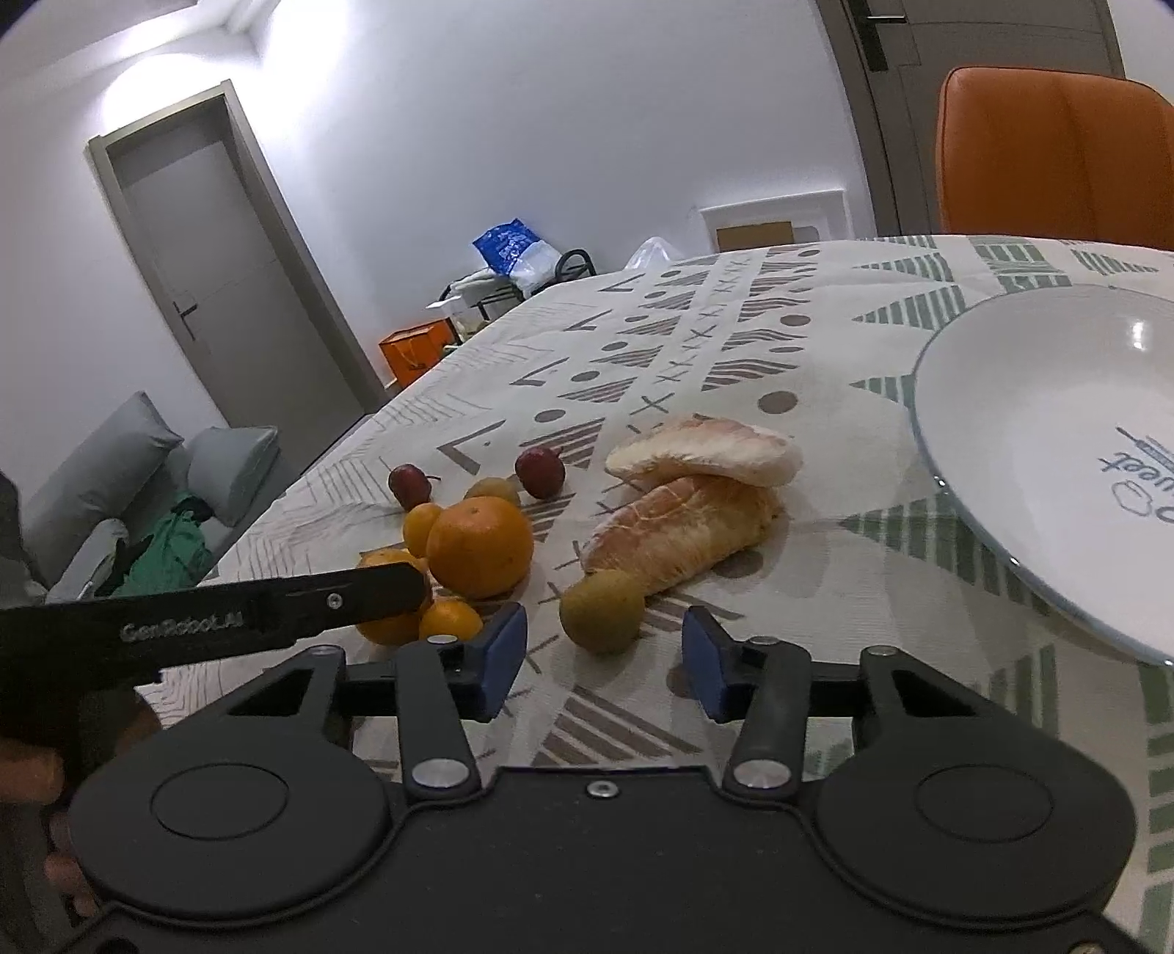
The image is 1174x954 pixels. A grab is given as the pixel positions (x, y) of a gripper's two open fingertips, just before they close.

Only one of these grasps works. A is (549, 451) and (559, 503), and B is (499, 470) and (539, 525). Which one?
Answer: A

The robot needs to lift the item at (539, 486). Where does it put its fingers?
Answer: [[508, 483], [584, 474]]

